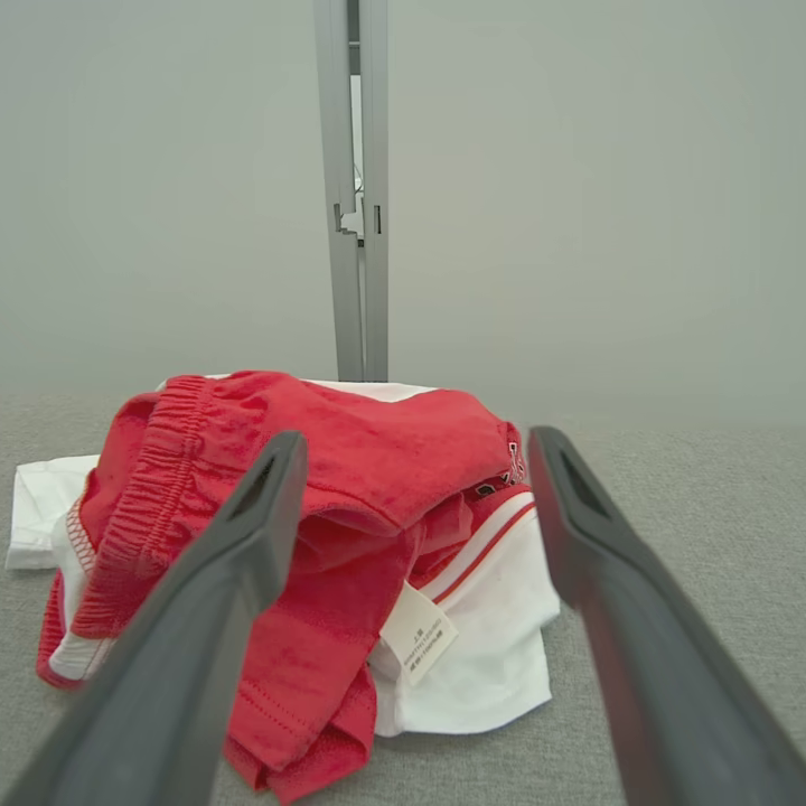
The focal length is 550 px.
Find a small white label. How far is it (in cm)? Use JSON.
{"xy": [419, 634], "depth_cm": 21.1}
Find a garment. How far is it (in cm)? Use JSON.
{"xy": [413, 457], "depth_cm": 20.6}
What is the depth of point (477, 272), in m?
0.733
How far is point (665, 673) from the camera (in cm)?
6.4
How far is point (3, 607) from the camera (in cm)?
28.1
